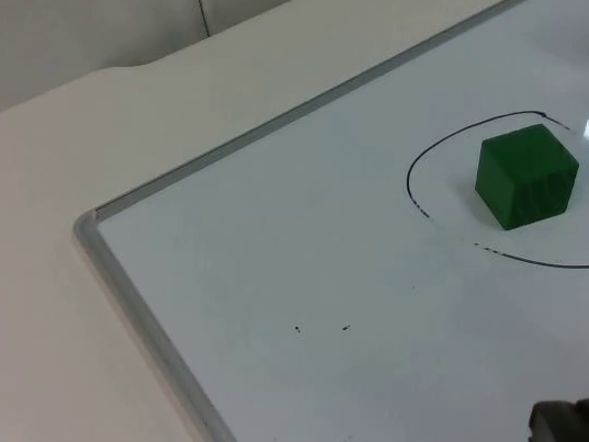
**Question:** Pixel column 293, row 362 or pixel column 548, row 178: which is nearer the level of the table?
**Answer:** pixel column 293, row 362

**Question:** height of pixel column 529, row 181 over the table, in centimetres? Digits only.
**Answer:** 4.9

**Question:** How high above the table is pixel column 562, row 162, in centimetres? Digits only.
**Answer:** 5.1

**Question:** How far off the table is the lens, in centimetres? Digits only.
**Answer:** 37.7

